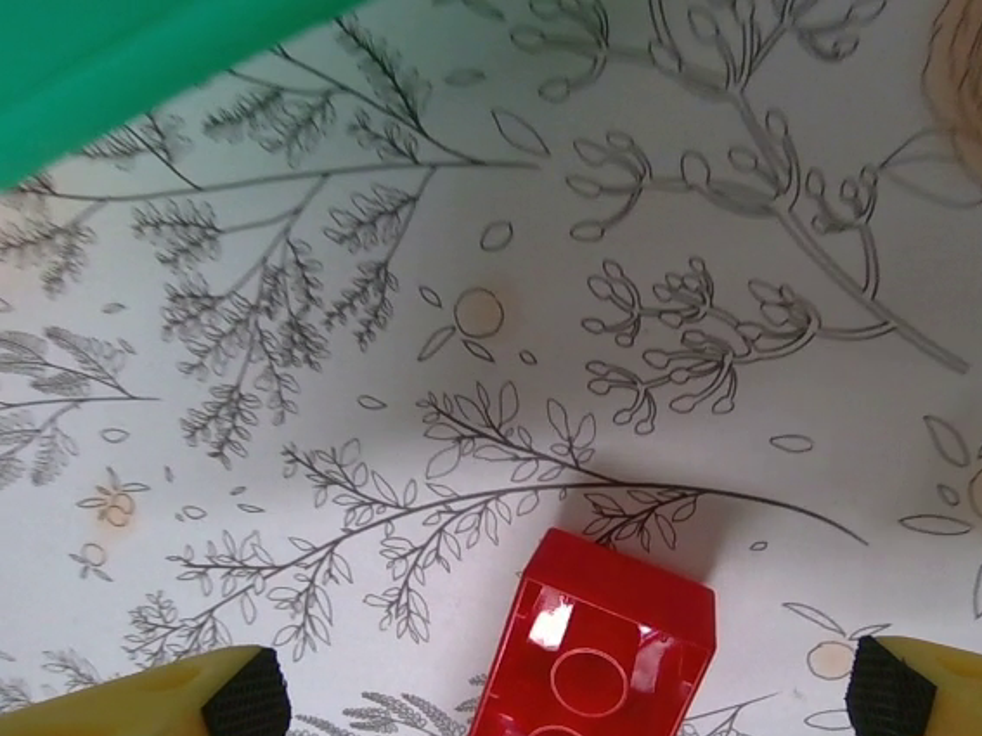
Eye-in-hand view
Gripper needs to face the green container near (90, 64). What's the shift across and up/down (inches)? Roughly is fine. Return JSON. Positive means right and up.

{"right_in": -2, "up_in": 3}

